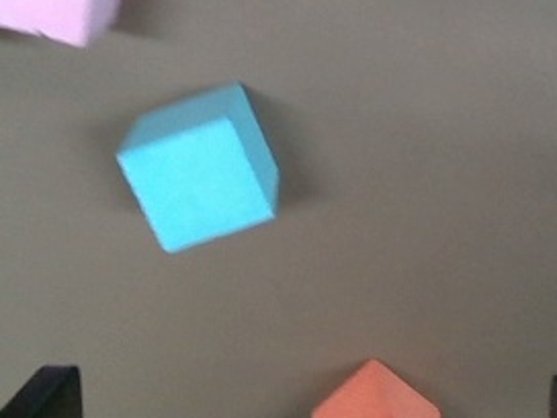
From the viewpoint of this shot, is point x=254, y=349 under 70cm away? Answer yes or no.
Yes.
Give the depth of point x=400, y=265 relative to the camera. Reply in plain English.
50.0cm or so.
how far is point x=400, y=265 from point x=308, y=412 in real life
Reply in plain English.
Approximately 12.6cm.
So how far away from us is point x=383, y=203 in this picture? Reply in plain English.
48.2cm.
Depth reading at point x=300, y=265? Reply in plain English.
Roughly 50.3cm from the viewpoint.
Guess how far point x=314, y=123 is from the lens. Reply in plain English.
About 46.1cm.
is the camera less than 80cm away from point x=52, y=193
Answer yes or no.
Yes.
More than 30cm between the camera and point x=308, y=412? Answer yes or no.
Yes.
